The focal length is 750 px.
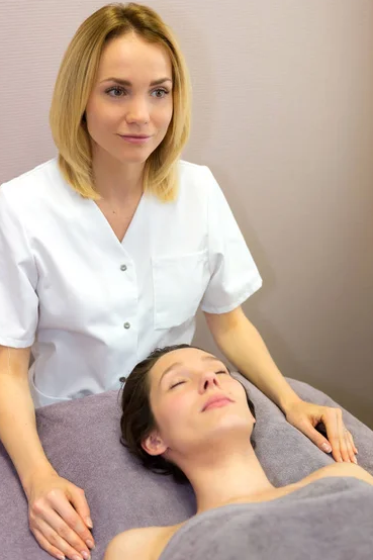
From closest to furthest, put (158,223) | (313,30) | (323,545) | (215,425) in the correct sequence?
(323,545) → (215,425) → (158,223) → (313,30)

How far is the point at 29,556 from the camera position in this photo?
4.12 feet

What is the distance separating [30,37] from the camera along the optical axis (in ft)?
5.70

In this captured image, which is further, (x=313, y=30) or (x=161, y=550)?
(x=313, y=30)

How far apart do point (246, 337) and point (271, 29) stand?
83 cm

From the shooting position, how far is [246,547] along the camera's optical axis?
1.11m

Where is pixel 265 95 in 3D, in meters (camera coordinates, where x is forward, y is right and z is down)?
(2.03, 0.21, -0.50)

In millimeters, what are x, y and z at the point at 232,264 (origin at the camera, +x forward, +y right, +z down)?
(1739, 108, -37)

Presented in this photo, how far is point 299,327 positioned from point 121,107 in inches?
46.1

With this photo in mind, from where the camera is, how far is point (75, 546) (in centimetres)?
127

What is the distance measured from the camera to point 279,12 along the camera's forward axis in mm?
1949

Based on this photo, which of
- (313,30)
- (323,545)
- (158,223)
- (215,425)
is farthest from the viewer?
(313,30)

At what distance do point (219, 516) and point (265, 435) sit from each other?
13.3 inches

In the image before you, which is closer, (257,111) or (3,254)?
(3,254)

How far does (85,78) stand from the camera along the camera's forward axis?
1.40 meters

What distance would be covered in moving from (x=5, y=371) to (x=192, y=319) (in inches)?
18.9

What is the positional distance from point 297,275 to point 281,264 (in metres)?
0.07

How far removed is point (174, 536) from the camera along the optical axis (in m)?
1.18

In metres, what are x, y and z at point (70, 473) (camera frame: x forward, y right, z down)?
(1.44, -0.22, 0.37)

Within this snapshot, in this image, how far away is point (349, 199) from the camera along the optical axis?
226 centimetres

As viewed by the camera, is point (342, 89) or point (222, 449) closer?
point (222, 449)

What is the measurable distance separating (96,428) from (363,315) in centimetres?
121

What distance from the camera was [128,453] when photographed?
1.46m
